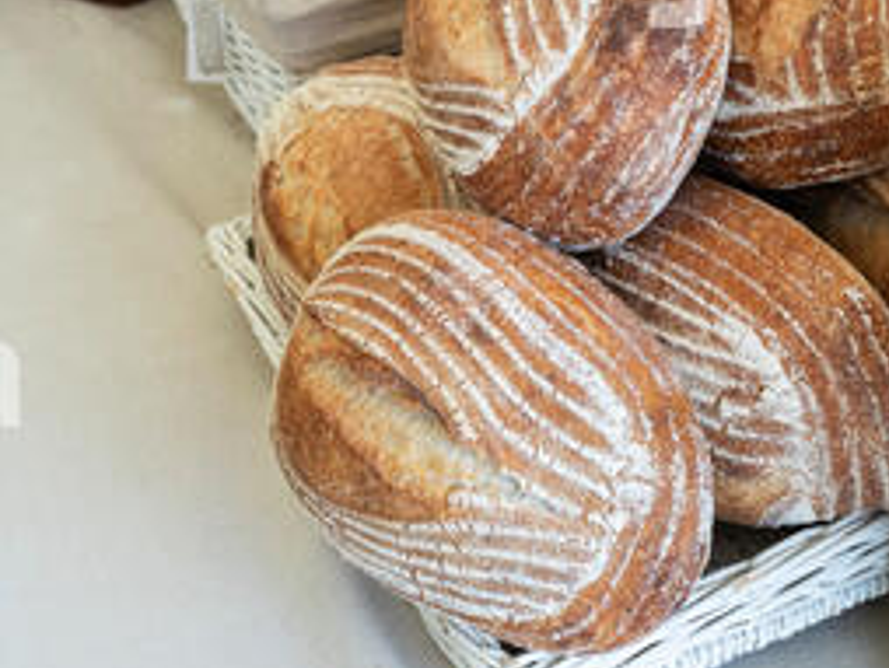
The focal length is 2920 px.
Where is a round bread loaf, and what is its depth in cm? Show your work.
Position in the image: (495, 435)
Edges: (323, 274), (673, 610)
Apparent span = √((673 - 323)² + (610 - 274)²) = 485 px
Physical span ≈ 23.2 cm
Distance from the camera = focal length × physical span / apparent span = 2920 × 23.2 / 485 = 139.7 cm
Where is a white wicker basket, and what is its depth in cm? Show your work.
Position in the image: (691, 634)
Edges: (215, 264), (873, 599)
Apparent span = √((873 - 215)² + (599 - 264)²) = 738 px
Physical span ≈ 37.5 cm
Distance from the camera = focal length × physical span / apparent span = 2920 × 37.5 / 738 = 148.4 cm
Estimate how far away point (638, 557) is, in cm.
139.1
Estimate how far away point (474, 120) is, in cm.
147.3
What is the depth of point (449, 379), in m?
1.387
